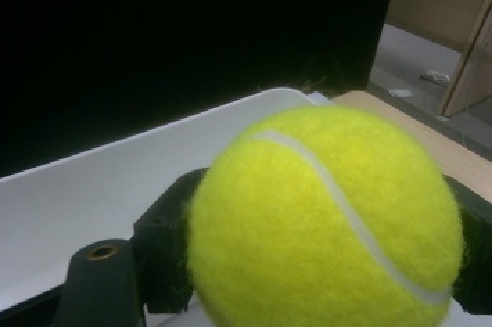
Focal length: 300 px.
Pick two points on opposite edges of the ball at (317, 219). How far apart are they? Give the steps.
Physical span ≈ 6.0 cm
Opposite edges: (189, 219), (460, 219)
Span in the image = 460 - 189 = 271 px
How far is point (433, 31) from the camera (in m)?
1.50
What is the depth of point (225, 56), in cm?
122.1
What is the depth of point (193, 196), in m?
0.08
